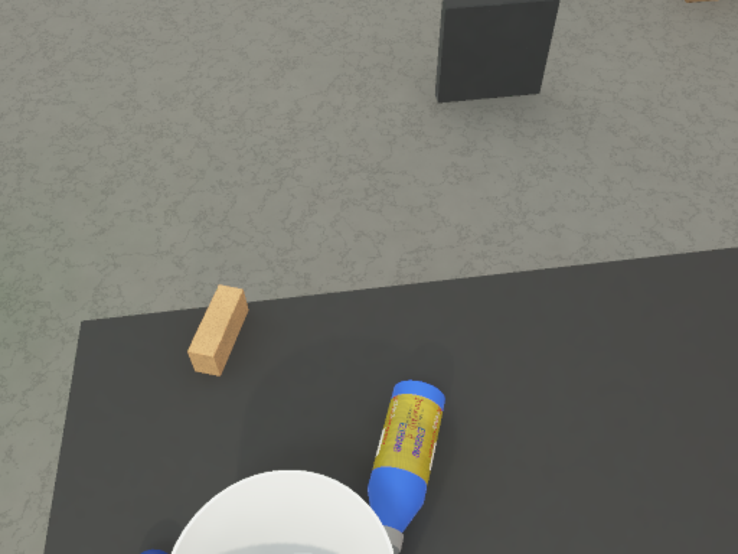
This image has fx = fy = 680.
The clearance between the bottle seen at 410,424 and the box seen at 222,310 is 7 inches.
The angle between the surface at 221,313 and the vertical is 89 degrees.
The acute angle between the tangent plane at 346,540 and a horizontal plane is 82 degrees.
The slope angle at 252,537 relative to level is 82 degrees.
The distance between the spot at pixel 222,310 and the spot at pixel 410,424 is 9 inches.
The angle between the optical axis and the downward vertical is 39 degrees.
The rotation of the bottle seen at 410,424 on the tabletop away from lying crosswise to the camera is 76 degrees.
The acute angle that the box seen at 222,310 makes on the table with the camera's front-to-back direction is 14 degrees.
